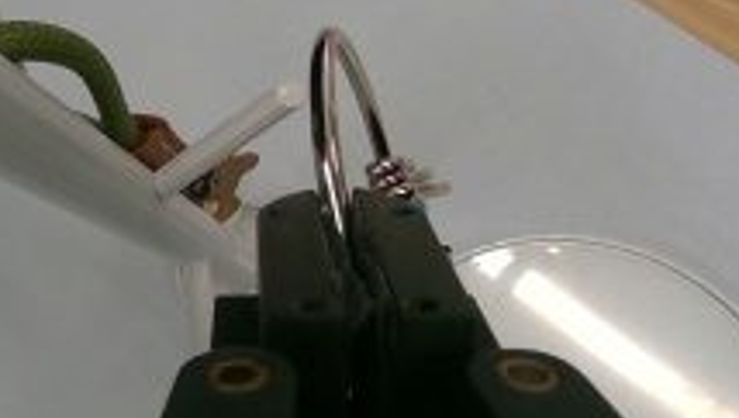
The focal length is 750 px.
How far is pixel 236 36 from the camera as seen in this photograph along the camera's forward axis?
13.85 inches

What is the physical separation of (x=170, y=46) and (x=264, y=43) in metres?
0.047

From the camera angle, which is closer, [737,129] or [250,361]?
[250,361]

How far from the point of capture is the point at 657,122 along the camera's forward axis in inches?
12.75

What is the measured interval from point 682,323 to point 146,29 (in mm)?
267

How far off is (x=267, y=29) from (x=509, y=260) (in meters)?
0.153

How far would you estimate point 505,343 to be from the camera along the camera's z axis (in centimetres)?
30.1

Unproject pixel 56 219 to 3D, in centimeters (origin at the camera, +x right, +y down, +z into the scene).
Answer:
(-14.9, 0.5, 34.1)

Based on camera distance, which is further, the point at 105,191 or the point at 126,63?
the point at 126,63

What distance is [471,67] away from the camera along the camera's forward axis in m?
0.337

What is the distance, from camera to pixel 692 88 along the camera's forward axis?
32.6 centimetres

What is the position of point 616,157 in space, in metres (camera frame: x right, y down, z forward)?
(0.099, -0.021, 0.322)

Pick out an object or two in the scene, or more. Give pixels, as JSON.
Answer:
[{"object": "green cord", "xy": [91, 63]}, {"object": "metal key ring", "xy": [326, 122]}]

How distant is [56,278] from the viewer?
1.098ft

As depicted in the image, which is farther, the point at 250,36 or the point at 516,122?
the point at 250,36

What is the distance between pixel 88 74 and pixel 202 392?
106 millimetres

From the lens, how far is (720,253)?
310 mm

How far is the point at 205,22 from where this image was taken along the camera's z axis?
0.355m
